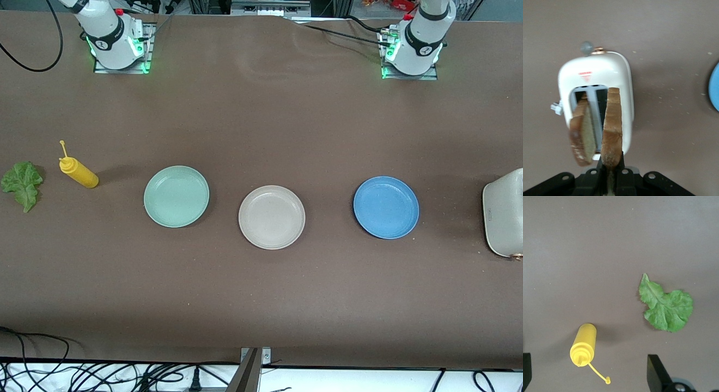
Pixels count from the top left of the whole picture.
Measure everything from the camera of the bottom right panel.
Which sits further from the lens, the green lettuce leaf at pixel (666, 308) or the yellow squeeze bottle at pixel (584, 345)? From the camera's viewpoint, the farther of the yellow squeeze bottle at pixel (584, 345) and the green lettuce leaf at pixel (666, 308) is the green lettuce leaf.
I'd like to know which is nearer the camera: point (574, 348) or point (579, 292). Between point (574, 348) and point (579, 292), the one that comes first in depth is point (574, 348).
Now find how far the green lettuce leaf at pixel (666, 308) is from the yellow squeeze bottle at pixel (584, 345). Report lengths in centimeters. The real-world distance between the yellow squeeze bottle at pixel (584, 345) and the green lettuce leaf at pixel (666, 308) is approximately 24.2 cm.
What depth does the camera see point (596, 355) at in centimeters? The estimated depth of point (596, 355) from the camera is 53.6 cm.
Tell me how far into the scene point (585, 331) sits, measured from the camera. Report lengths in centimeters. The image puts point (585, 331) at a depth of 45.4 cm.
